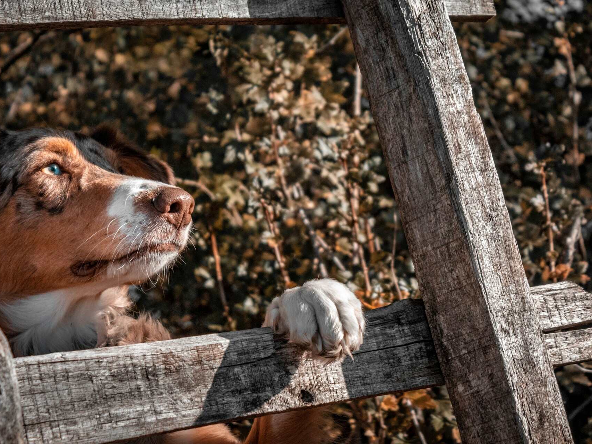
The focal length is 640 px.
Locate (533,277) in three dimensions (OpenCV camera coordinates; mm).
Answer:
(1234, 289, 3317)

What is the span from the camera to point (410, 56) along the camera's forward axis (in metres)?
1.62

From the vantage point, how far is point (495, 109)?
13.8 feet

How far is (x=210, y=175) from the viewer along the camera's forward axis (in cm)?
361

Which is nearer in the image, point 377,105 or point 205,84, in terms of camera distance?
point 377,105

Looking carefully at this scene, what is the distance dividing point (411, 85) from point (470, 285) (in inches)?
20.6

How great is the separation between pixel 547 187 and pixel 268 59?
155 centimetres

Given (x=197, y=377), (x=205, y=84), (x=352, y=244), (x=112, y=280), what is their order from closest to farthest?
(x=197, y=377)
(x=112, y=280)
(x=352, y=244)
(x=205, y=84)

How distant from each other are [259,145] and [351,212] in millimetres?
579

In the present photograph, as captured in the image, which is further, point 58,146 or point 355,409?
point 355,409

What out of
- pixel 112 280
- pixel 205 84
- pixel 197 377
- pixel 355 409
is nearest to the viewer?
pixel 197 377

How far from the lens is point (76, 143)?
8.05ft

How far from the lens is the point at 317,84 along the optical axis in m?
4.44

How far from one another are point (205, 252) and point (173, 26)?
1495 mm

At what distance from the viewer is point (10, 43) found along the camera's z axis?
15.2ft

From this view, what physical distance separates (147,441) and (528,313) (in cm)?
123

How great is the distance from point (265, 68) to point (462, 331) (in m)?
2.02

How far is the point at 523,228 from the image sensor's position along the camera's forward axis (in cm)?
319

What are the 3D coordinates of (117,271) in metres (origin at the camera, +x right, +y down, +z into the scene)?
(-0.58, 0.16, 2.08)

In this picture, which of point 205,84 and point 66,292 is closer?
point 66,292

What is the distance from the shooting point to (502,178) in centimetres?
396

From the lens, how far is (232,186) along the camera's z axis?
11.4 ft

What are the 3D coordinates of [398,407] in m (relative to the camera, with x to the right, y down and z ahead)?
(0.45, 0.82, 2.82)
